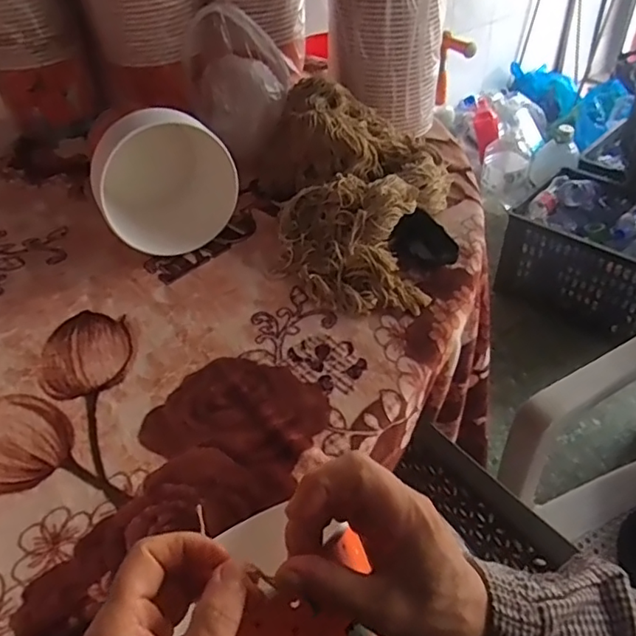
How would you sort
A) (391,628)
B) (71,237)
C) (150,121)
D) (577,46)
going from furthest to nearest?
(577,46) > (71,237) > (150,121) > (391,628)

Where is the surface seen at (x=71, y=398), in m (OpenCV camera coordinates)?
(-0.242, 0.079, 0.551)

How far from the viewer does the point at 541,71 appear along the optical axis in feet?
8.21

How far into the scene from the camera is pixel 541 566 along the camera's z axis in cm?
51.1

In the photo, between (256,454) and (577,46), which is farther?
(577,46)

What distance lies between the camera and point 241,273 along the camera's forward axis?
679mm

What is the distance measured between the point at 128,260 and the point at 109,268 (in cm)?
2.5

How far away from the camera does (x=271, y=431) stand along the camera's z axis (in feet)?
1.66

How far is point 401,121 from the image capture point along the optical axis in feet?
2.90

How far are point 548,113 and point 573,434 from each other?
171.3 centimetres

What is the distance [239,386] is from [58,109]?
69.0 centimetres

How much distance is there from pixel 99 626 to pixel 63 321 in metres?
0.46

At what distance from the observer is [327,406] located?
1.746ft

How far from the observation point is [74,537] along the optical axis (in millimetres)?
448

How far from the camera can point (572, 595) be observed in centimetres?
30.4

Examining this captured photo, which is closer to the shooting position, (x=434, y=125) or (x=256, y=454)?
(x=256, y=454)

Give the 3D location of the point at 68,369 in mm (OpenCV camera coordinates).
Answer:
(-258, 53, 580)

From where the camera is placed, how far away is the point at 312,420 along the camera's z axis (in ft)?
1.71

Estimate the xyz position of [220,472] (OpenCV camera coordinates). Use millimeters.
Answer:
(-83, 132, 478)

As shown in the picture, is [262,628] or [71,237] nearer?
[262,628]

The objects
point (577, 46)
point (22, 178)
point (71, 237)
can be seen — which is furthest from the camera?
point (577, 46)

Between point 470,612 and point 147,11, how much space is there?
836 millimetres

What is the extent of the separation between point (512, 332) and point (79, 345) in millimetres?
1343
